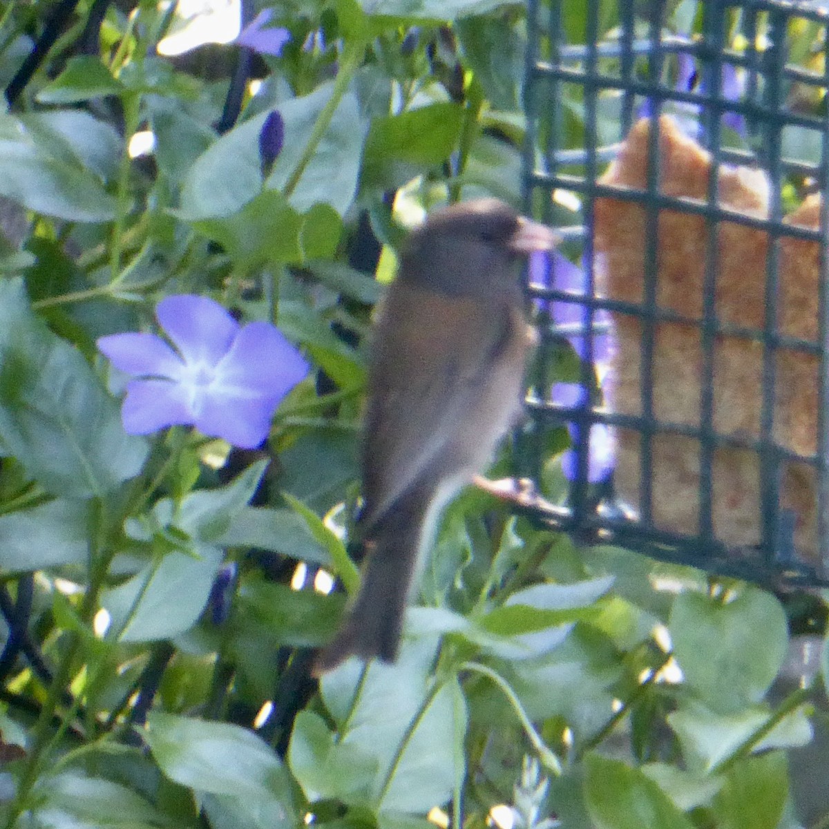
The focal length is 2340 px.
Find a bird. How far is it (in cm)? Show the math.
Pixel: (434, 397)
Opposite edges: (360, 655), (493, 198)
Apparent size = sqrt((493 - 360)^2 + (655 - 198)^2) = 476 px
Actual size: about 13.3 cm
Depth = focal length * actual size / apparent size = 2340 * 13.3 / 476 = 65.4 cm
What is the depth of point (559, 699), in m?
0.599
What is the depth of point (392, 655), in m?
0.567
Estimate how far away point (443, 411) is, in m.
0.659
